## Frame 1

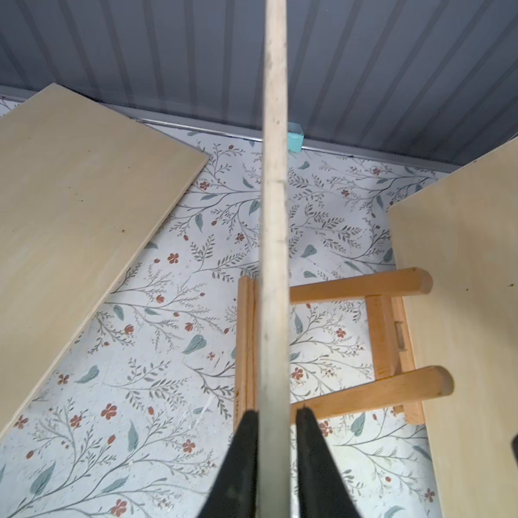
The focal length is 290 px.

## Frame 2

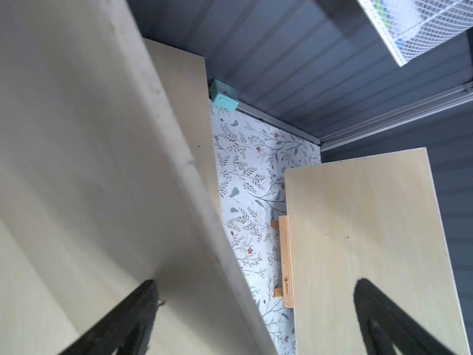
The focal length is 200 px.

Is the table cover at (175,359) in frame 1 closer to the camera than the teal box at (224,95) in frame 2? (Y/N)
Y
